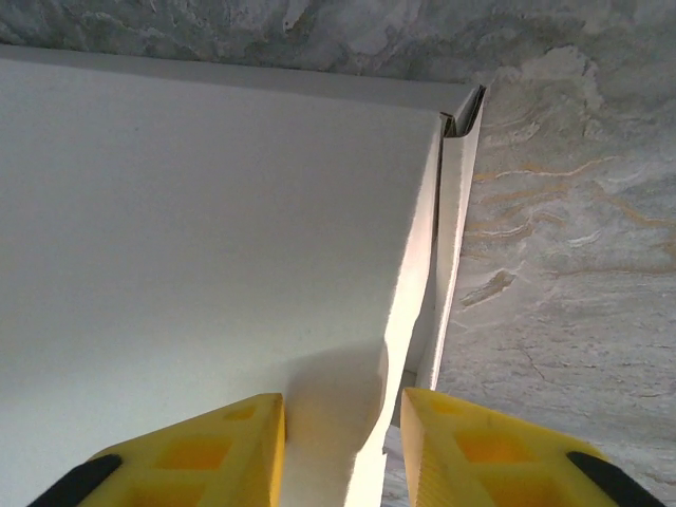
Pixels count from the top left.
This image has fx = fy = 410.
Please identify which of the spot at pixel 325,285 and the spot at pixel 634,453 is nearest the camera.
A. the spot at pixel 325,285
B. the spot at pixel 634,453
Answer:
A
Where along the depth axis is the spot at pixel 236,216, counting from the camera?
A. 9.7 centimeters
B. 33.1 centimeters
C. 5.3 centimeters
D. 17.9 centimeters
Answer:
A
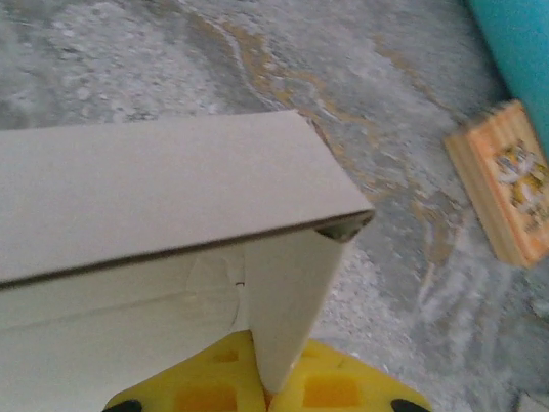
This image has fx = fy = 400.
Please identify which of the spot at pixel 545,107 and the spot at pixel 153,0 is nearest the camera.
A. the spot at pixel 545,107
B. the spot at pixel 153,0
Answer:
B
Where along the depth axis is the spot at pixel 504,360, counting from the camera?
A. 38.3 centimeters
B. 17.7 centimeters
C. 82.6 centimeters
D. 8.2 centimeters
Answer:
B
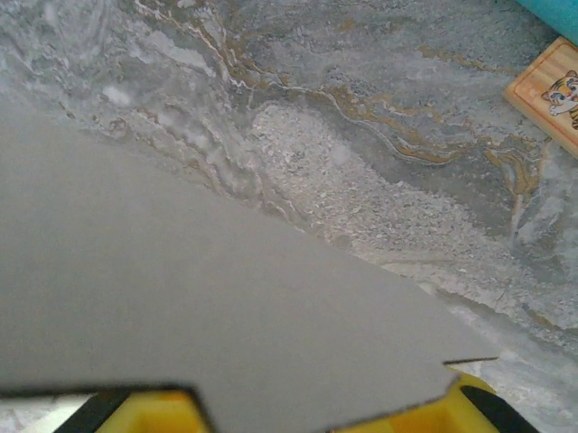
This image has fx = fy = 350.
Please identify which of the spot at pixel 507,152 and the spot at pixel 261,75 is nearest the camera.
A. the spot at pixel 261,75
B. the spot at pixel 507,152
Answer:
B
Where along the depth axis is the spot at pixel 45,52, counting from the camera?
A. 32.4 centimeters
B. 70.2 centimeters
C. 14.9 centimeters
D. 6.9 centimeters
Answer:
A
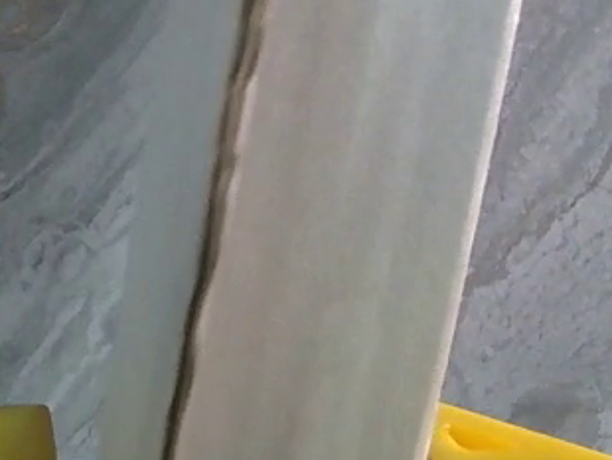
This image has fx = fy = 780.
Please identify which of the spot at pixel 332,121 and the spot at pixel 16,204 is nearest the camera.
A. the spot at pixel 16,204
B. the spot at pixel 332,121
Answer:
B
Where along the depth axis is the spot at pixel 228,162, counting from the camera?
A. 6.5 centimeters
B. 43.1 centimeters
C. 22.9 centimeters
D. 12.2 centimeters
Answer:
A
